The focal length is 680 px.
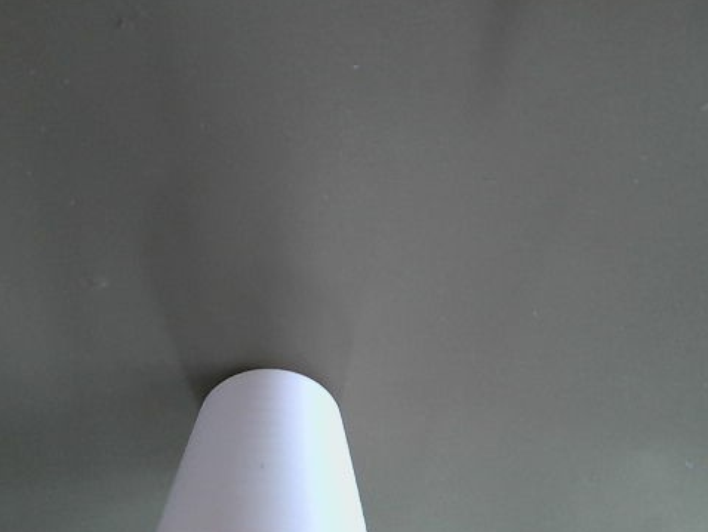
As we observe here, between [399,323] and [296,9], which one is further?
[399,323]

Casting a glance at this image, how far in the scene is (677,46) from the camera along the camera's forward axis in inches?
8.14

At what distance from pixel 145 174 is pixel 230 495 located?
0.105 metres

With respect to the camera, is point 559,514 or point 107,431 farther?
point 559,514

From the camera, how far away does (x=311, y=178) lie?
224mm

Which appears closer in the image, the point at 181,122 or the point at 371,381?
the point at 181,122

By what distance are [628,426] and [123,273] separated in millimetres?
219

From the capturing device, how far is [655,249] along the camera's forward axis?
0.812 ft

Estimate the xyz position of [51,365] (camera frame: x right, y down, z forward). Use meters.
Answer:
(-0.118, 0.039, 0.262)

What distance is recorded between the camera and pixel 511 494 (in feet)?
1.051

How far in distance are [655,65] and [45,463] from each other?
281mm

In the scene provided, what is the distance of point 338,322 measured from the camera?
258 millimetres

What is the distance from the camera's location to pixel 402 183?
0.227 meters

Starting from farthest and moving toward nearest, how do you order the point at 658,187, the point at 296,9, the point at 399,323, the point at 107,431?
the point at 107,431 > the point at 399,323 > the point at 658,187 > the point at 296,9

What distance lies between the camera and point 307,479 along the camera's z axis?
0.217 m

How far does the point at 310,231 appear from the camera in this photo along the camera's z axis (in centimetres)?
23.5

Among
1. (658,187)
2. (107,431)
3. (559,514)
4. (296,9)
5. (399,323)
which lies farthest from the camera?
(559,514)

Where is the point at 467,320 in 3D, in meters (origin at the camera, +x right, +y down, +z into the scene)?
(0.043, 0.021, 0.261)

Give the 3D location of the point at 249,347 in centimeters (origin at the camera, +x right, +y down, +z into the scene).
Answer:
(-4.0, 3.1, 26.2)

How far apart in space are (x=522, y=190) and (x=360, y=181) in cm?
5.4

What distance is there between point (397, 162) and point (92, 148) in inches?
3.80

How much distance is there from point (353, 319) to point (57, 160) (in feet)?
0.381

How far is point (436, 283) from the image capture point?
25.0 centimetres
